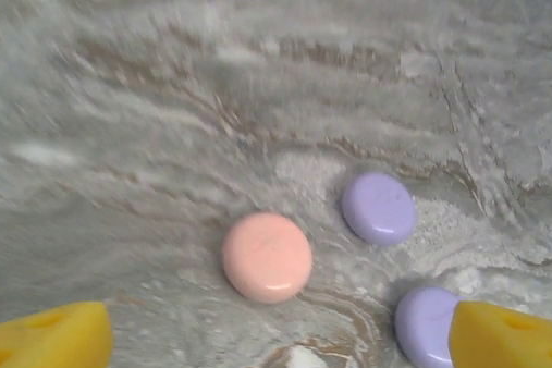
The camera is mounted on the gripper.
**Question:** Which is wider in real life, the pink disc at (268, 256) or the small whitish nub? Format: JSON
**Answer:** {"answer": "pink disc"}

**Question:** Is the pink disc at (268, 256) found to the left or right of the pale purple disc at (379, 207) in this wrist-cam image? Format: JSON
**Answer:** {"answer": "left"}

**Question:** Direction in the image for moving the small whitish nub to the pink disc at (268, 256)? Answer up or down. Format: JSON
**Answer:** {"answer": "up"}

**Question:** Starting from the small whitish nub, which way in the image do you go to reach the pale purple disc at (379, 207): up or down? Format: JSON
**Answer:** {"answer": "up"}

